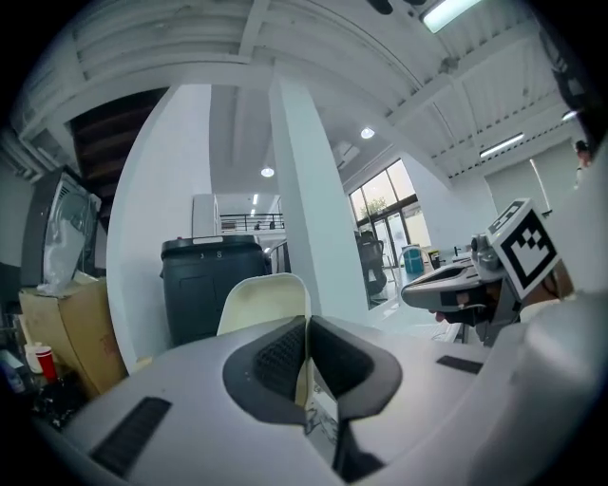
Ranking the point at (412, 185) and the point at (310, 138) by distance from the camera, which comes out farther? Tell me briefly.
the point at (412, 185)
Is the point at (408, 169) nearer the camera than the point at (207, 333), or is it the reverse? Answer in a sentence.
The point at (207, 333) sits closer.
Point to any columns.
(313, 209)
